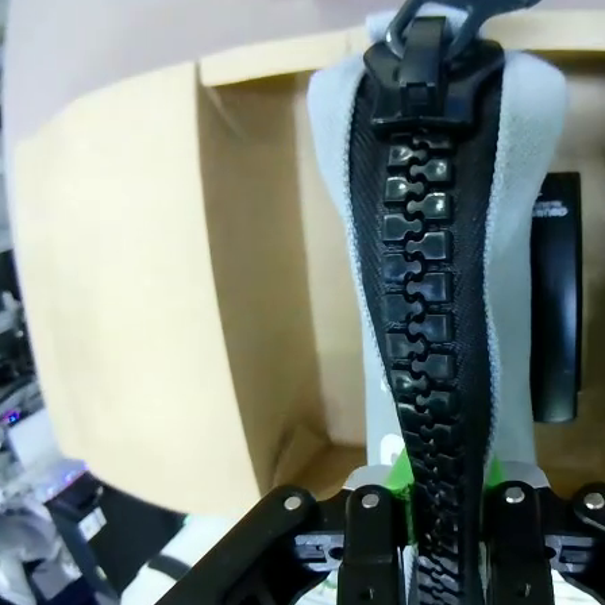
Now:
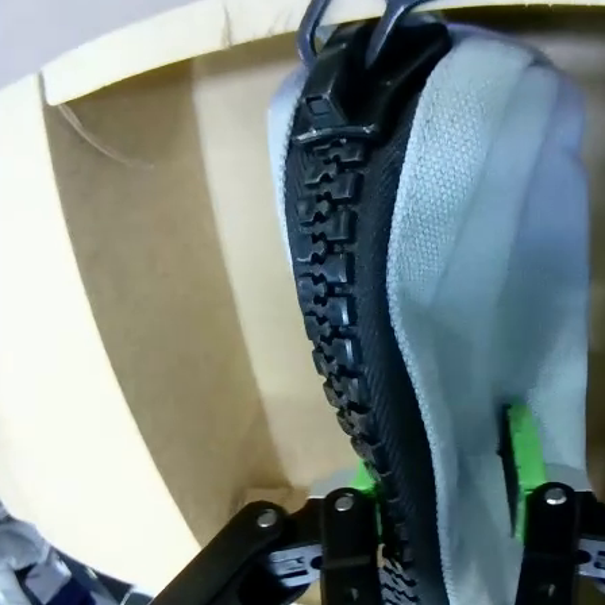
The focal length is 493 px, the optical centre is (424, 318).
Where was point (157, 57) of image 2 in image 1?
[296, 63]
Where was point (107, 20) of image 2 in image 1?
[224, 37]
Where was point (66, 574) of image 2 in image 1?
[73, 576]
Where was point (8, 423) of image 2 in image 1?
[94, 349]
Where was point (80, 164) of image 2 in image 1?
[216, 134]
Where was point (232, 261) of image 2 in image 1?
[310, 235]
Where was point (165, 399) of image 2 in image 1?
[248, 326]
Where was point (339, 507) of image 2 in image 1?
on the gripper
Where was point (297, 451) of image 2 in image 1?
[341, 405]
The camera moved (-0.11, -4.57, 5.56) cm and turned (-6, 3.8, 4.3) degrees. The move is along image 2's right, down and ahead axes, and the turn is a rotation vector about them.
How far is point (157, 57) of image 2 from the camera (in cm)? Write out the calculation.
In image 1: (296, 63)
Lens distortion: too large to triangulate
Estimated depth ≈ 9.9 cm
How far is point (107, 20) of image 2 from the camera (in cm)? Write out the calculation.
In image 1: (224, 37)
Lens distortion: too large to triangulate
Estimated depth ≈ 17.2 cm
